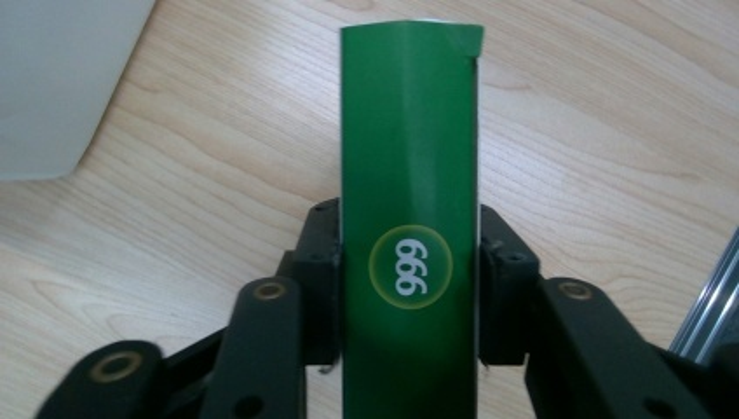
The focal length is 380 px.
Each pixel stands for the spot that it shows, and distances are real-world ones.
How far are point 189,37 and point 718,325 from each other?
1.148 feet

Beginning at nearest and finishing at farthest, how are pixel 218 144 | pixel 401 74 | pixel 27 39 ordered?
pixel 401 74
pixel 27 39
pixel 218 144

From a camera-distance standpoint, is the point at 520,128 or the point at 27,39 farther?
the point at 520,128

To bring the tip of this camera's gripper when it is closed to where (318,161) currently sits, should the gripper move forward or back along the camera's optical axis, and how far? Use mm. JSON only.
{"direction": "forward", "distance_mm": 99}

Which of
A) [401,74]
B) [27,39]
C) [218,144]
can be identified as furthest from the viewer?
[218,144]

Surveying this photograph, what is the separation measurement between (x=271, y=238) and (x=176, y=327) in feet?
0.247

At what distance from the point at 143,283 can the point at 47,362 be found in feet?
0.237

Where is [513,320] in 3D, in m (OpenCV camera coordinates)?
(0.030, 0.023, 0.078)

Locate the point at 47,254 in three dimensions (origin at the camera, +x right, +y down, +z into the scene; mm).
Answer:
(-180, 25, 211)

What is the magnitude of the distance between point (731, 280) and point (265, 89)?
293 millimetres

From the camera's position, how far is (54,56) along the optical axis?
155mm

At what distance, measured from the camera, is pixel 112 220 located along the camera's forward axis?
211 millimetres

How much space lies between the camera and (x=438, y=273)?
0.081m

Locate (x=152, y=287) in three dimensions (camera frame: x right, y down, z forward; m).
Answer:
(-0.123, 0.044, 0.214)

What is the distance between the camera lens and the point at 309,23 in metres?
0.206

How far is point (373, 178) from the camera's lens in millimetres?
82

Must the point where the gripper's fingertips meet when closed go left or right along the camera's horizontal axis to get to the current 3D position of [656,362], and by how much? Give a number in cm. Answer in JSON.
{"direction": "right", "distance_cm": 3.2}

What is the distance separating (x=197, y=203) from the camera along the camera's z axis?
8.32 inches

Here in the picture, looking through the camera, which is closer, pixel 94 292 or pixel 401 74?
pixel 401 74

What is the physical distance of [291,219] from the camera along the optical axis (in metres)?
0.214

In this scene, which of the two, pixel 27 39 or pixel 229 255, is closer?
pixel 27 39

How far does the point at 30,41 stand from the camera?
14.2 centimetres

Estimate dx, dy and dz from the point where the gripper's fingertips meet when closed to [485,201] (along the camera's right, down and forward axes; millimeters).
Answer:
(58, -11, 104)

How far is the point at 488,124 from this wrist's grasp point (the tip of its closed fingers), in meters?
0.129

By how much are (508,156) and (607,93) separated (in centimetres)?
6.7

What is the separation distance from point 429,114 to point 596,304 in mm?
48

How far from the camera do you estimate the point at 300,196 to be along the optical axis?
0.213 metres
